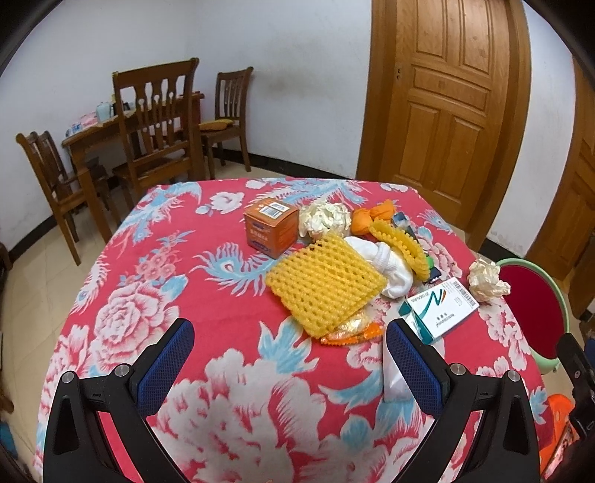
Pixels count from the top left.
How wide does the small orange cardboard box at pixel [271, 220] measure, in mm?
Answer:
I'd estimate 59 mm.
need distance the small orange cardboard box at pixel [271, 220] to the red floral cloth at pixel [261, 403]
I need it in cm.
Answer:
It comes to 17.1 cm.
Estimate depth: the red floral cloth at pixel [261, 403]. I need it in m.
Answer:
Roughly 0.144 m.
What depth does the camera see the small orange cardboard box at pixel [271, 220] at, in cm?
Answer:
Approximately 23.3 cm.
